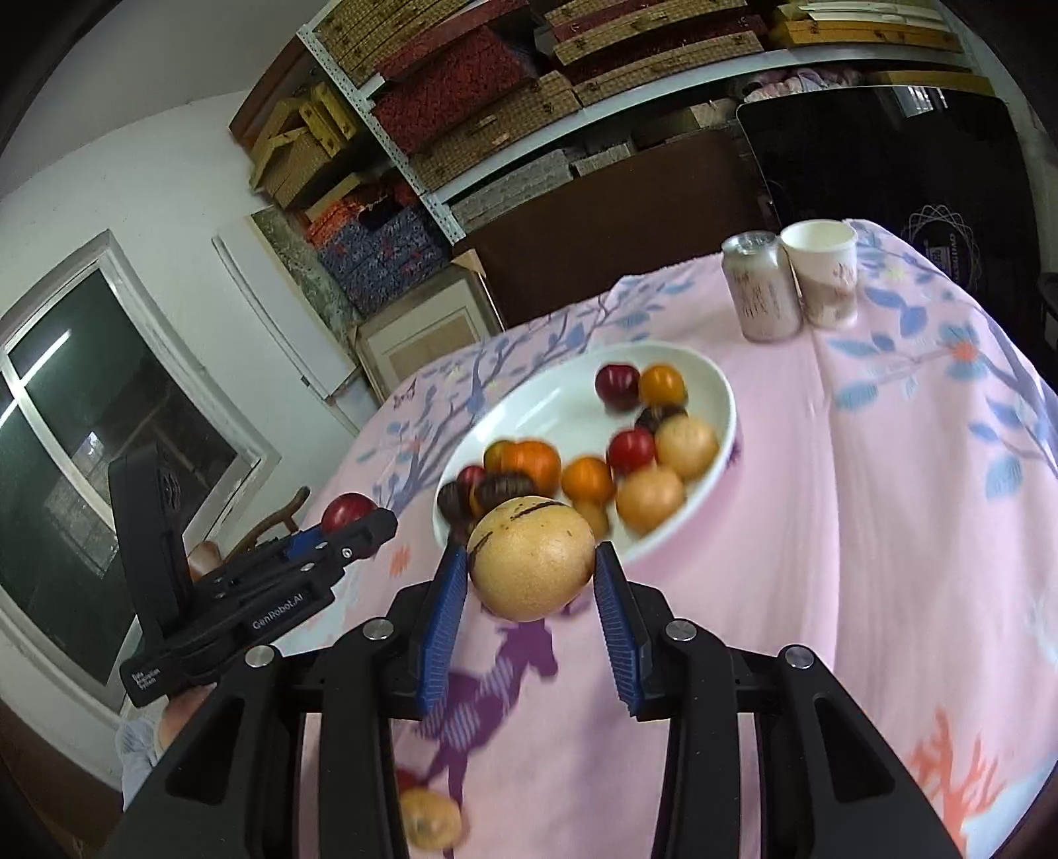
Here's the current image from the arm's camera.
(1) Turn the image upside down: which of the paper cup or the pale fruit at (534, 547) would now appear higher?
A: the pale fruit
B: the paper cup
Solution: A
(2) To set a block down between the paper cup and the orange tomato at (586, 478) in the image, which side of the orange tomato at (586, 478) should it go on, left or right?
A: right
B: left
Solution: A
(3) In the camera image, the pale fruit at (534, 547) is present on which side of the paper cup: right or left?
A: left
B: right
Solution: A
